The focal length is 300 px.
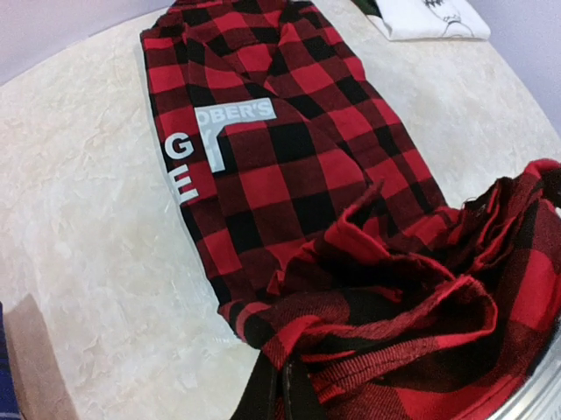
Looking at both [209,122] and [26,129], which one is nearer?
[209,122]

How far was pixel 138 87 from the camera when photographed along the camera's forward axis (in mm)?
330

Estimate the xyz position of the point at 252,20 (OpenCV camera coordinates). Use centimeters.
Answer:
(-3.7, -25.9, 36.1)

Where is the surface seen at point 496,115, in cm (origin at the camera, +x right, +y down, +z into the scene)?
(34.8, -14.3, 37.4)

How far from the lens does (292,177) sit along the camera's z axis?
0.900ft

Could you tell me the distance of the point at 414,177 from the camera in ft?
1.014

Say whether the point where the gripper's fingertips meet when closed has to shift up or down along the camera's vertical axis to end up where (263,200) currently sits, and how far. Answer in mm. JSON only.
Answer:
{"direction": "up", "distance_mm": 57}

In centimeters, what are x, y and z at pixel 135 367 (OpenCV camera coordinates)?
(-13.3, 15.1, 22.8)

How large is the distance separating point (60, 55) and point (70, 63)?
42 mm

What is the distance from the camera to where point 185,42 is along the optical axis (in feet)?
1.010

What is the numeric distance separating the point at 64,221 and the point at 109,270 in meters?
0.081

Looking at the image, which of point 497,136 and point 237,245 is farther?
point 497,136

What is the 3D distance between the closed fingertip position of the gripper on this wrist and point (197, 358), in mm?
184

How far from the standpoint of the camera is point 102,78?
1.093ft

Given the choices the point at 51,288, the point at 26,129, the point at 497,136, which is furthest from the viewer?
the point at 497,136

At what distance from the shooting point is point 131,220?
0.275 m

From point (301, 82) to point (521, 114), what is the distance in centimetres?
40.4

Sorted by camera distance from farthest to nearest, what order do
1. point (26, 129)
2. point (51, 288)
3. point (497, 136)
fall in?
1. point (497, 136)
2. point (26, 129)
3. point (51, 288)

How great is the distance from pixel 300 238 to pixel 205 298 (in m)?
0.102

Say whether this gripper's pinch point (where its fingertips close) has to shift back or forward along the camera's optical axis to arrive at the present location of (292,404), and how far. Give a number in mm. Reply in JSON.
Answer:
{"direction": "back", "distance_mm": 30}

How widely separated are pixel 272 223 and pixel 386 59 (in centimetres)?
30.4

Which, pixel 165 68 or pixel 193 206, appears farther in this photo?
pixel 165 68

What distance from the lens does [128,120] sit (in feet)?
1.026

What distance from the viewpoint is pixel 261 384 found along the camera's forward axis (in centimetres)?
6.9

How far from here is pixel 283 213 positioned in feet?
0.879

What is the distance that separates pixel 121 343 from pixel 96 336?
0.091ft

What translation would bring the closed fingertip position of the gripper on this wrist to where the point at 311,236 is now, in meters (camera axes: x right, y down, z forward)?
(0.030, -0.025, 0.175)
